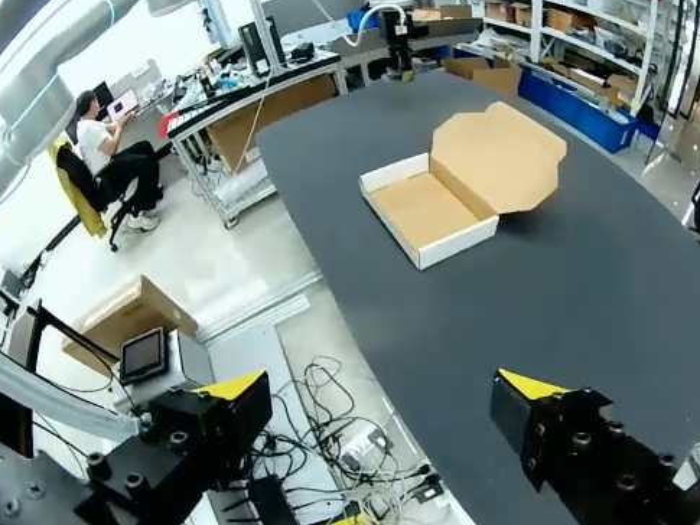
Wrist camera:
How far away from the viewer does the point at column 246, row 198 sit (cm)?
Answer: 171.6 cm
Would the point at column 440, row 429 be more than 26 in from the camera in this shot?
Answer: no
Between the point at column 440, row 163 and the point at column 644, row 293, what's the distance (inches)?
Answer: 16.6 in
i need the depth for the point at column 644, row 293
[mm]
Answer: 305 mm
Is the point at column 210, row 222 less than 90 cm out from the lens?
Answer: no
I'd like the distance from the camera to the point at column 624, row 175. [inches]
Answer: 18.0 in
